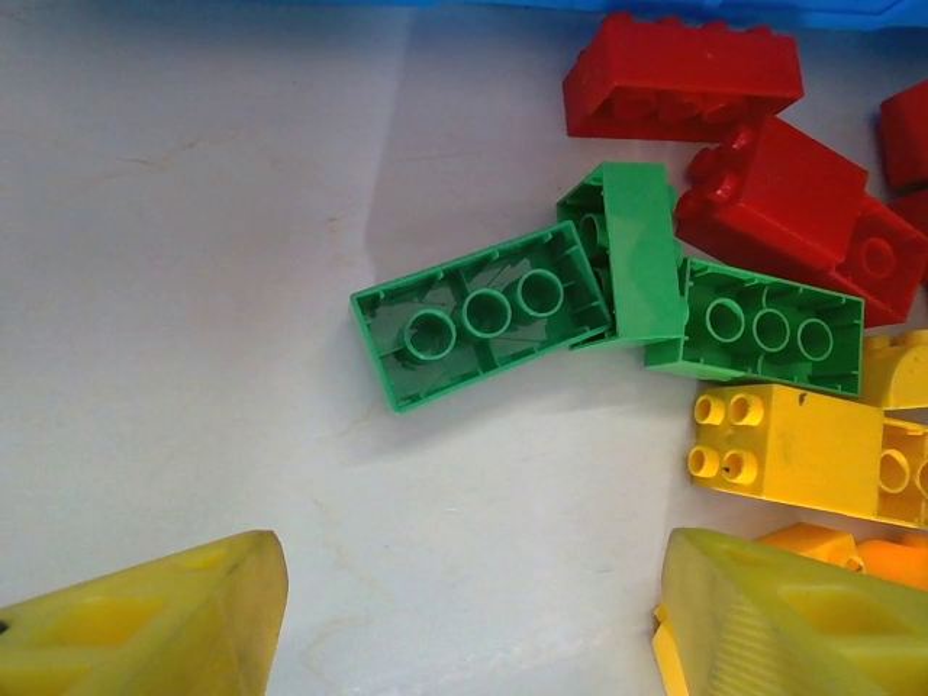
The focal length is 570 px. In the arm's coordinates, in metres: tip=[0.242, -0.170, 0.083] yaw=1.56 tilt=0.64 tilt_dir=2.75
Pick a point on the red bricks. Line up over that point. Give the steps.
Red bricks: pixel (682, 74)
Where the gripper would land: (408, 507)
Error right in the picture ~ 0.071 m
Error up in the picture ~ 0.119 m
Picture right, in the arm's axes = (cos(yaw), sin(yaw)) = (cos(1.56), sin(1.56)) = (0.011, 1.000)
Picture up, in the arm's axes = (-sin(yaw), cos(yaw)) = (-1.000, 0.011)
Move = error right * picture right + error up * picture up = 0.071 * (0.011, 1.000) + 0.119 * (-1.000, 0.011) = (-0.118, 0.072) m
New position = tip + move = (0.242, -0.170) + (-0.118, 0.072) = (0.124, -0.098) m
Length of the move = sqrt((-0.118)**2 + 0.072**2) = 0.138 m
Lined up before moving (within 0.02 m)? 0.138 >= 0.02, so no
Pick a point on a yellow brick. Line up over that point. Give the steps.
Yellow brick: pixel (790, 451)
Where the gripper would land: (408, 507)
Error right in the picture ~ 0.099 m
Error up in the picture ~ 0.014 m
Picture right, in the arm's axes = (cos(yaw), sin(yaw)) = (cos(1.56), sin(1.56)) = (0.011, 1.000)
Picture up, in the arm's axes = (-sin(yaw), cos(yaw)) = (-1.000, 0.011)
Move = error right * picture right + error up * picture up = 0.099 * (0.011, 1.000) + 0.014 * (-1.000, 0.011) = (-0.013, 0.099) m
New position = tip + move = (0.242, -0.170) + (-0.013, 0.099) = (0.229, -0.071) m
Length of the move = sqrt((-0.013)**2 + 0.099**2) = 0.100 m
Lined up before moving (within 0.02 m)? 0.100 >= 0.02, so no
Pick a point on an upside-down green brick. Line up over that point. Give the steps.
Upside-down green brick: pixel (479, 311)
Where the gripper would land: (408, 507)
Error right in the picture ~ 0.015 m
Error up in the picture ~ 0.052 m
Picture right, in the arm's axes = (cos(yaw), sin(yaw)) = (cos(1.56), sin(1.56)) = (0.011, 1.000)
Picture up, in the arm's axes = (-sin(yaw), cos(yaw)) = (-1.000, 0.011)
Move = error right * picture right + error up * picture up = 0.015 * (0.011, 1.000) + 0.052 * (-1.000, 0.011) = (-0.052, 0.016) m
New position = tip + move = (0.242, -0.170) + (-0.052, 0.016) = (0.190, -0.154) m
Length of the move = sqrt((-0.052)**2 + 0.016**2) = 0.054 m
Lined up before moving (within 0.02 m)? 0.054 >= 0.02, so no
